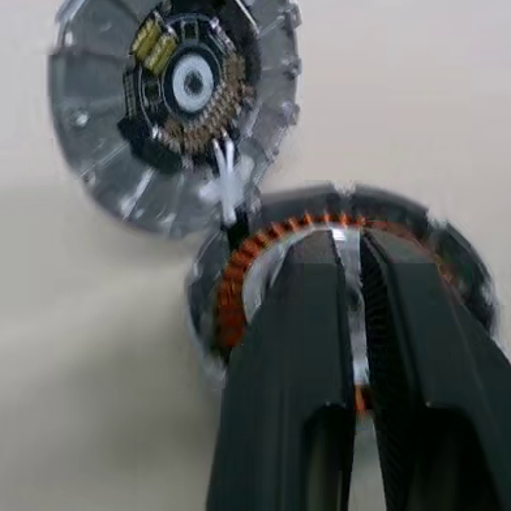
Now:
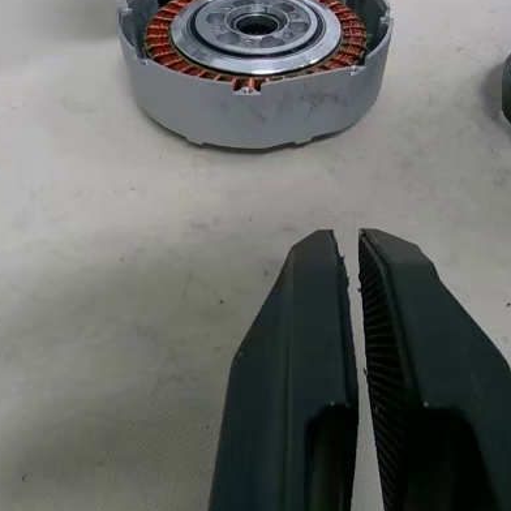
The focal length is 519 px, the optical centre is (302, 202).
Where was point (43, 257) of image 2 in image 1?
out of view
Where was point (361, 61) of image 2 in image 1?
hidden
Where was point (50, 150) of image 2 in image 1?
[101, 448]
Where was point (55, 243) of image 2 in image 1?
out of view
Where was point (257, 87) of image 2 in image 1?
hidden
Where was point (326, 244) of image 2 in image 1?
on the gripper
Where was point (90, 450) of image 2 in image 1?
out of view
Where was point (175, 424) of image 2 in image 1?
out of view
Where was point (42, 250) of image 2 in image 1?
out of view
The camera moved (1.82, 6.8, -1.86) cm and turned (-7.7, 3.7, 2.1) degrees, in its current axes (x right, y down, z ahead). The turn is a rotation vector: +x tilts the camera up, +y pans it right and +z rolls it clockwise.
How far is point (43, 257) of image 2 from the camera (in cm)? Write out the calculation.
In image 1: out of view, so can't triangulate
Estimated depth ≈ 13.7 cm
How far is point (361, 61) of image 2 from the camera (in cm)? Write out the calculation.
In image 1: hidden, so can't triangulate
Estimated depth ≈ 17.5 cm
